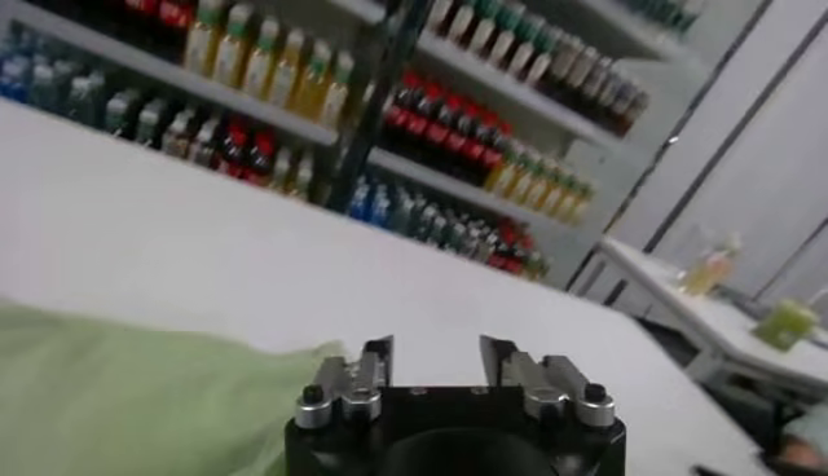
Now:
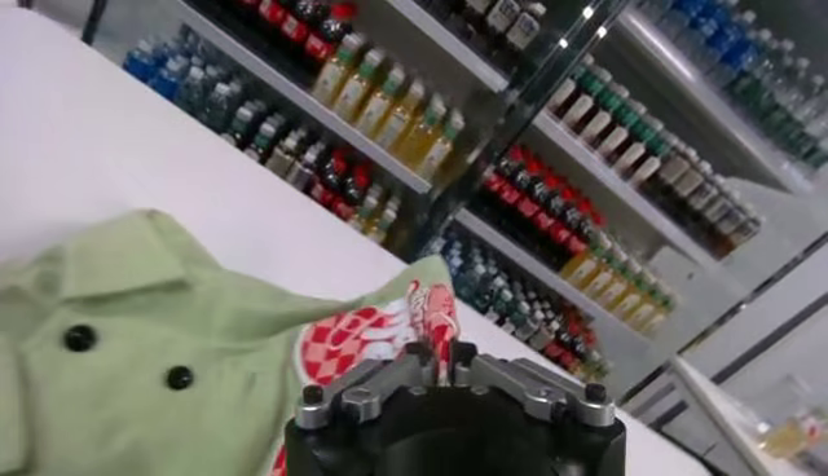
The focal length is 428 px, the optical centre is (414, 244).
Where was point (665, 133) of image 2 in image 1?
[548, 28]
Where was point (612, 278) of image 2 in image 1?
[532, 181]
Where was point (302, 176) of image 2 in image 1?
[202, 157]
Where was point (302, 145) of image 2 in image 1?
[192, 125]
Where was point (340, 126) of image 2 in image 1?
[227, 96]
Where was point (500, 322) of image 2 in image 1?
[441, 248]
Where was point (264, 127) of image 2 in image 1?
[144, 115]
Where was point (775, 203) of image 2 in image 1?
[657, 74]
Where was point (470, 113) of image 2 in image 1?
[358, 51]
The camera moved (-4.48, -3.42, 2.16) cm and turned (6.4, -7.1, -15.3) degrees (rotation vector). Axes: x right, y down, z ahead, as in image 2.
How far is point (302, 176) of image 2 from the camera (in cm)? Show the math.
Same point in image 1: (202, 157)
Lens distortion: small
Without the rotation = (202, 157) rotated by (-6.4, 7.1, 15.3) degrees = (289, 166)
Parallax in x = 289 - 302 = -13 px
Pixels from centre = 289 - 414 = -125 px
Depth = (focal length * move right - pixels from centre * move ahead) / parallax = (428 * (-4.48) - (-125) * 2.16) / (-13) = (-1917.44 - (-270)) / (-13) = -1647.44 / (-13) = 126.7 cm
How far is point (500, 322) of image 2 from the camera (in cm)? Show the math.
Same point in image 1: (441, 248)
Lens distortion: small
Without the rotation = (441, 248) rotated by (-6.4, 7.1, 15.3) degrees = (486, 310)
Parallax in x = 486 - 500 = -14 px
Pixels from centre = 486 - 414 = 72 px
Depth = (focal length * move right - pixels from centre * move ahead) / parallax = (428 * (-4.48) - 72 * 2.16) / (-14) = (-1917.44 - 155.52) / (-14) = -2072.96 / (-14) = 148.1 cm
